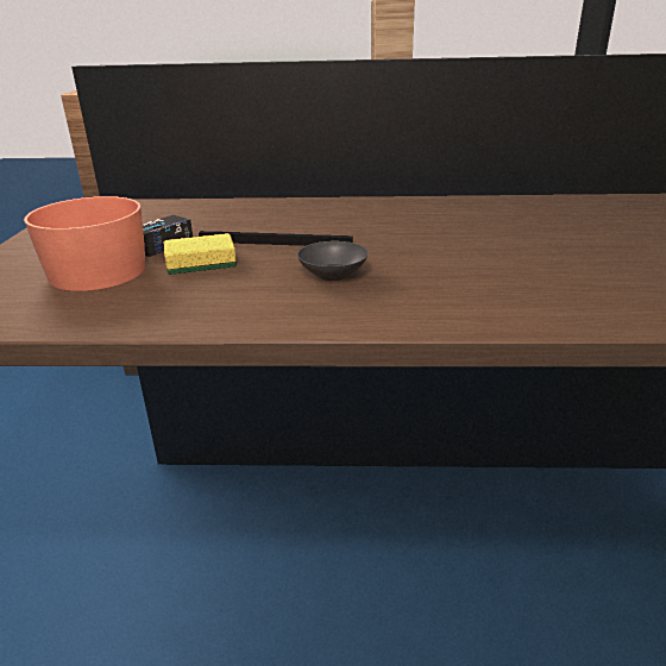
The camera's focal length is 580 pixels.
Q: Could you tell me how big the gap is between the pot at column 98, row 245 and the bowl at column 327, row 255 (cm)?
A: 20.0 cm
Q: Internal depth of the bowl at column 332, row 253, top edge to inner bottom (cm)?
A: 2.4 cm
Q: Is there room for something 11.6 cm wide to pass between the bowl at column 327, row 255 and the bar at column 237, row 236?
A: no
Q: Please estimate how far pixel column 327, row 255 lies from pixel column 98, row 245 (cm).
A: 27.7 cm
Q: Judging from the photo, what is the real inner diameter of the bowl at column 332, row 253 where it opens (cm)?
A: 8.5 cm
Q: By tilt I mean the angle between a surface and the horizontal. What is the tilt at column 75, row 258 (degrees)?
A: 85 deg
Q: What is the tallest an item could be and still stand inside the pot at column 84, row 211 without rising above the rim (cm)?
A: 7.1 cm
